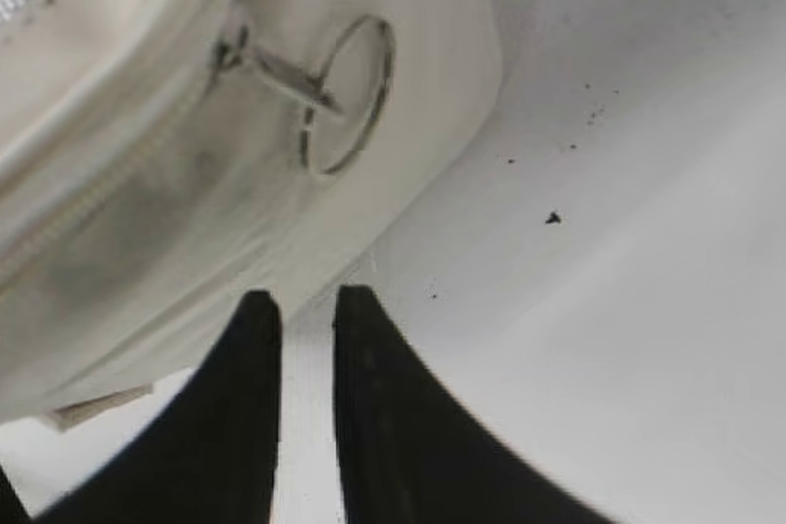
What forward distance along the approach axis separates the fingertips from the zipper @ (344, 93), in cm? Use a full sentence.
Along where the gripper points, the separation between its tips and the zipper @ (344, 93) is 2.1 cm.
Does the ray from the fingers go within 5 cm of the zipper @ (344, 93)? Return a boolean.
True
